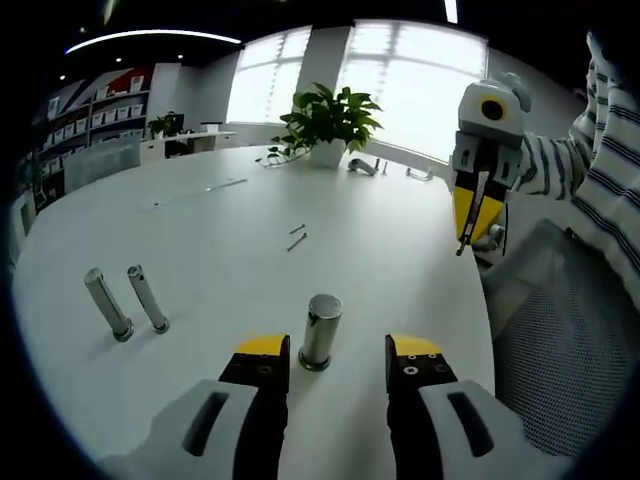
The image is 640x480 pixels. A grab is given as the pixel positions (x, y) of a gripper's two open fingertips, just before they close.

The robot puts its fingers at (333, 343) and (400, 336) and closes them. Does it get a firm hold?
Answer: No

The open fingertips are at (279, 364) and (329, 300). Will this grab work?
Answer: Yes

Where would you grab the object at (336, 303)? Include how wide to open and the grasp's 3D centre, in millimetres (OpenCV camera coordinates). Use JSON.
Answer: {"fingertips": [[289, 328], [349, 343]], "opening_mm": 41, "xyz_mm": [-9, 61, 131]}

